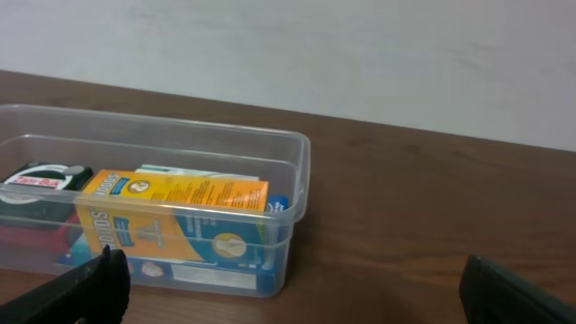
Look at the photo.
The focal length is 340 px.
Estimate depth: pixel <172, 319>.
Options: 0.262 m | 0.381 m

0.262 m

What's the depth to pixel <127, 102>?
Options: 0.607 m | 0.367 m

0.607 m

Distance of pixel <501, 136> from camera < 0.9 m?
Options: No | Yes

Yes

Of pixel <105, 63> and pixel <88, 221>, which lies nearer to the camera?
Options: pixel <105, 63> | pixel <88, 221>

pixel <88, 221>

